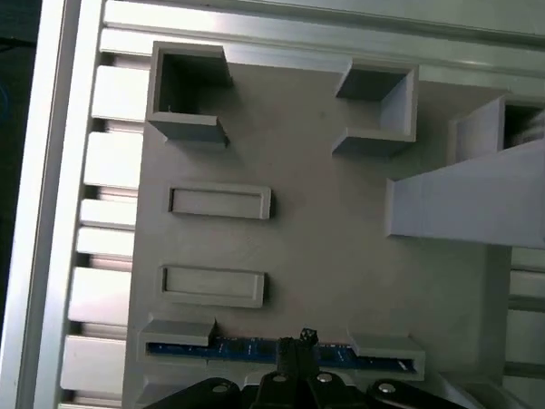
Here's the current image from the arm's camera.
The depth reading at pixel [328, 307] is 202mm.
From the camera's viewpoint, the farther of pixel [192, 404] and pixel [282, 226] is pixel [282, 226].
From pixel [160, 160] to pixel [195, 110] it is 35mm.
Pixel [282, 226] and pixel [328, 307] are 53mm apart.
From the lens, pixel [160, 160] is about 203mm away.
